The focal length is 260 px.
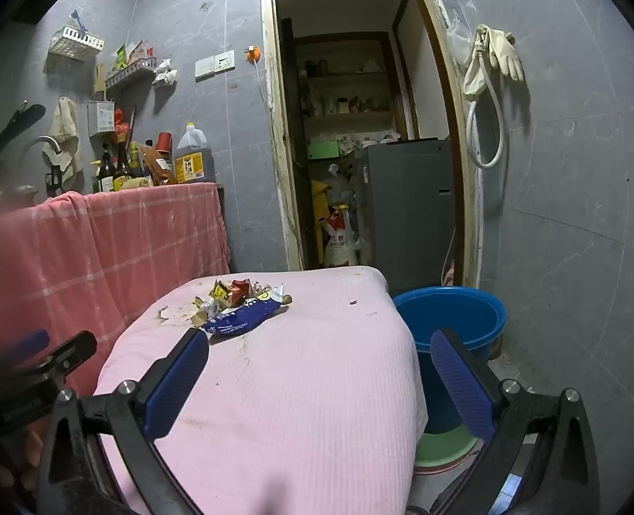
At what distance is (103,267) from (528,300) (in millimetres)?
1181

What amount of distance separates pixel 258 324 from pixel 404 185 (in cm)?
110.2

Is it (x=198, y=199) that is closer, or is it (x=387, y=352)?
(x=387, y=352)

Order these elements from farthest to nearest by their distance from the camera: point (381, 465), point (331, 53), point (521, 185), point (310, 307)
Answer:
point (331, 53) > point (521, 185) > point (310, 307) > point (381, 465)

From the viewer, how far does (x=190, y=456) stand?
0.491 ft

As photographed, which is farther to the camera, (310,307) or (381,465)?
(310,307)

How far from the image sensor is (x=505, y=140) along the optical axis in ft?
2.283

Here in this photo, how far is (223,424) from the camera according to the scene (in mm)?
185

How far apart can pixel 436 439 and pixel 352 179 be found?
160.8cm

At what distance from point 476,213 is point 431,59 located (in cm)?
108.6

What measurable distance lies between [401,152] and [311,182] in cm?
78.6

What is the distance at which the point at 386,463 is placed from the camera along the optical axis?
0.145 metres

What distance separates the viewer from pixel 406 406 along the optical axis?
203 mm

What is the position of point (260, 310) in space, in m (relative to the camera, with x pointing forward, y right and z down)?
(0.358, -0.080, 0.076)

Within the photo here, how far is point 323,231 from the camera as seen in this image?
1.879 m

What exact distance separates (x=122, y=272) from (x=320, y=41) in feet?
7.872

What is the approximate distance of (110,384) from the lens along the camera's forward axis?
8.74 inches

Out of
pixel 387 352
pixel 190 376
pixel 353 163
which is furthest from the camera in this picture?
pixel 353 163

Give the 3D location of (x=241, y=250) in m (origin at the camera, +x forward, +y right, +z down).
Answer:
(0.957, -0.288, -0.027)

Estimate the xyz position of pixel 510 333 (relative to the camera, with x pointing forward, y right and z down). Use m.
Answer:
(0.784, 0.765, 0.302)

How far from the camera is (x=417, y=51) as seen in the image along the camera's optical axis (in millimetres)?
1269

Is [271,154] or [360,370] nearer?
[360,370]

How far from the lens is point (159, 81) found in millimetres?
724
